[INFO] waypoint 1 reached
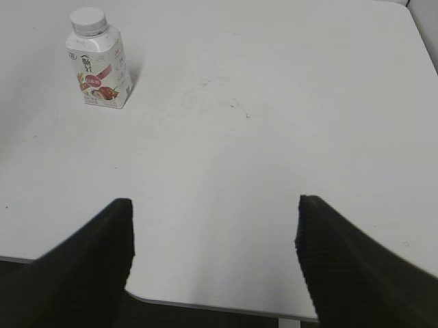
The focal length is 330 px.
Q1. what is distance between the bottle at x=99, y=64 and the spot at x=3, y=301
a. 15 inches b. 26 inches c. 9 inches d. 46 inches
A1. a

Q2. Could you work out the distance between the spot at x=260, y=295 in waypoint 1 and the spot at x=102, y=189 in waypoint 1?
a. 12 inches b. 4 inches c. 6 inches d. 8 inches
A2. d

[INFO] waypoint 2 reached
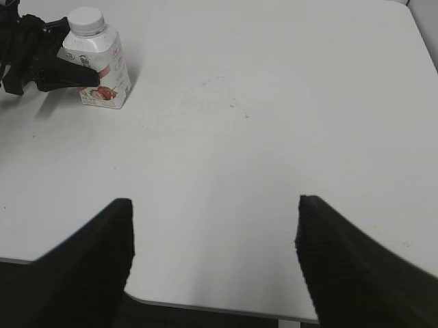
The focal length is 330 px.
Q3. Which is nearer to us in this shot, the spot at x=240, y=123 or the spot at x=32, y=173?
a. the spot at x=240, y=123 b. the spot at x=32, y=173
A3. b

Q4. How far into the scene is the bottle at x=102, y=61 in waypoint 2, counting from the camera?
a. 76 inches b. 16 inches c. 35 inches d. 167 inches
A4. b

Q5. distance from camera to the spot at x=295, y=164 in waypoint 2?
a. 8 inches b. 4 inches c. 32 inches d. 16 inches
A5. d

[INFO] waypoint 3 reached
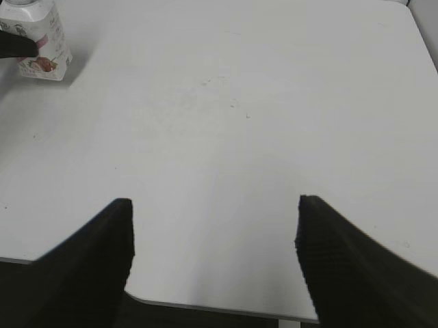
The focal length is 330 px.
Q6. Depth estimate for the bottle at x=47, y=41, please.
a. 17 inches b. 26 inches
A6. a

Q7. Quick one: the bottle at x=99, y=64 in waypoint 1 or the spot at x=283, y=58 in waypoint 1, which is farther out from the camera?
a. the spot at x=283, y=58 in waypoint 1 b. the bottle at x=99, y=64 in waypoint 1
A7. a

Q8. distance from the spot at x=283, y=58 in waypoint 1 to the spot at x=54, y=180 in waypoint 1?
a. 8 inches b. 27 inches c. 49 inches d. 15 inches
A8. d

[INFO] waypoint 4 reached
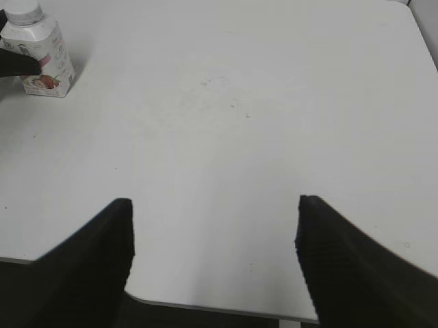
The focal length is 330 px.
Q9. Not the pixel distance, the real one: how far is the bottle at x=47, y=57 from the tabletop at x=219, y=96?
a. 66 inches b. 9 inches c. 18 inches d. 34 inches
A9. b

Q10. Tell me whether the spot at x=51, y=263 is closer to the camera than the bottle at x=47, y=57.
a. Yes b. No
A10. a

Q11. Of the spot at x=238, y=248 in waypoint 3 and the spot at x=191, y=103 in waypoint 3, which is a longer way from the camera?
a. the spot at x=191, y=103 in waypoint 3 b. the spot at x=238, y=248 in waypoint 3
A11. a

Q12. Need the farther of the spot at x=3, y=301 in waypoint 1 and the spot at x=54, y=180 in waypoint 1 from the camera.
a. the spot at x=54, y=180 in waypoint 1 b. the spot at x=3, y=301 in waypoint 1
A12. a

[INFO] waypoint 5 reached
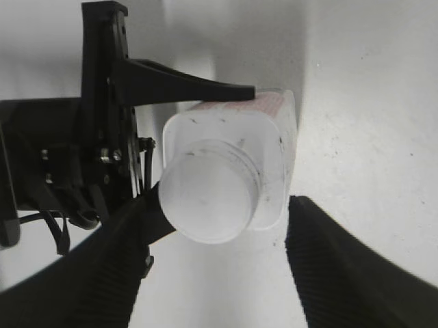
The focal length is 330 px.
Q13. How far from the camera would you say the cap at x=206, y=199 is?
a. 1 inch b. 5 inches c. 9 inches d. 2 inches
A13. b

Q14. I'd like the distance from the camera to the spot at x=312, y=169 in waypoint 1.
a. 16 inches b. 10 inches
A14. a

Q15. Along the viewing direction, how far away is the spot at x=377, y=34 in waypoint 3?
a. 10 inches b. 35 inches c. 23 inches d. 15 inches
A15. c

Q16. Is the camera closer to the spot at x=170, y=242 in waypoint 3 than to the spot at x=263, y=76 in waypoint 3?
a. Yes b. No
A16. a

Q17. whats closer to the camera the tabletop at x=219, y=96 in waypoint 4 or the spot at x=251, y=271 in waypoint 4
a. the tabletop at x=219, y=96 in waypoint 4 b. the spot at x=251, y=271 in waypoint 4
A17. b

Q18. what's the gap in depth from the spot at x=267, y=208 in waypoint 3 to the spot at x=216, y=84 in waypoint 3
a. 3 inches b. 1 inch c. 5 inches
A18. c

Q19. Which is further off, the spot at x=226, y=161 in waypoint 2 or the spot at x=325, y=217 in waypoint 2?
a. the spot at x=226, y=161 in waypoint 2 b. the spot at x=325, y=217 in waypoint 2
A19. a

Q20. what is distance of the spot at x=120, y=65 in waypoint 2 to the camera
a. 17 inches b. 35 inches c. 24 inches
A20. a

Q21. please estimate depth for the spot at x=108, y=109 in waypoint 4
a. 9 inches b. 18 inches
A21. b

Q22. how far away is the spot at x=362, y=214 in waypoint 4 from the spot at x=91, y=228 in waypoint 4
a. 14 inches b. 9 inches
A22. a

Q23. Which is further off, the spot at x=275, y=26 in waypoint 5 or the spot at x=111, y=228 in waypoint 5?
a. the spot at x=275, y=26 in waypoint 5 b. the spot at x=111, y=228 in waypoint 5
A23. a

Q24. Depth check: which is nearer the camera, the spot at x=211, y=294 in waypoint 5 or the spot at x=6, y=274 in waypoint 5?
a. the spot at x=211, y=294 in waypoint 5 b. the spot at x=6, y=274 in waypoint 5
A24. a

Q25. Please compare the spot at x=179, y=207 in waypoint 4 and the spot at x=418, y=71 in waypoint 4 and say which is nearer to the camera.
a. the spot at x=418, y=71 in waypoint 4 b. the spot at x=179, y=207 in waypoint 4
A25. b

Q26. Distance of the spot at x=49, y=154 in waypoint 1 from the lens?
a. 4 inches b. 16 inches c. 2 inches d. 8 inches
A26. b

